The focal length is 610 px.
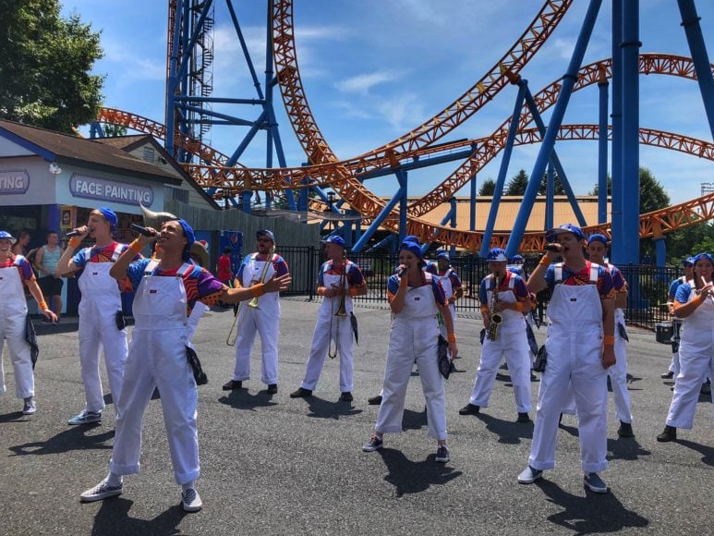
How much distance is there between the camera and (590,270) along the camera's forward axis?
14.7ft

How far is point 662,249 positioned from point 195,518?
34.8 m

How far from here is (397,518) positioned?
3.95 m

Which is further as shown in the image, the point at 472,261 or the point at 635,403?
the point at 472,261

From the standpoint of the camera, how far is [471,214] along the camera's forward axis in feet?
125

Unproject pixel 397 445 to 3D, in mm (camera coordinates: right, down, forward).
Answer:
(372, 1604, 5536)

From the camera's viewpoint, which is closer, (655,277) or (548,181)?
(655,277)

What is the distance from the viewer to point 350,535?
3.69 metres

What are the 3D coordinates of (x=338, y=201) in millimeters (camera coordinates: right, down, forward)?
(-986, -3679, 33446)

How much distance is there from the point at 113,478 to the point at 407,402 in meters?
3.81

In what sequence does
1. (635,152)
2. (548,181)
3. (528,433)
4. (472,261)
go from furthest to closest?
(548,181)
(472,261)
(635,152)
(528,433)

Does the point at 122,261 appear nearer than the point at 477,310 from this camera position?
Yes

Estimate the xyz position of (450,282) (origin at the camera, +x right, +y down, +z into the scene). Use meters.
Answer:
(1.21, 0.18, 7.86)

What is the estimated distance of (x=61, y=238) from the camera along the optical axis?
14079mm

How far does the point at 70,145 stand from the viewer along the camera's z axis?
15.5 metres

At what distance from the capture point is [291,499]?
4.24 metres

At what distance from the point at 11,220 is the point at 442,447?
17.5m

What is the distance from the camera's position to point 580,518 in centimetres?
397

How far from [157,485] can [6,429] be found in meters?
2.24

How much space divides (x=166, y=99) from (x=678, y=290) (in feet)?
93.2

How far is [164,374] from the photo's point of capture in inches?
157

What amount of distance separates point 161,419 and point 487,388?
11.4 ft

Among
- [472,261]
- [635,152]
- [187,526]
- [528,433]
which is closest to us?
[187,526]
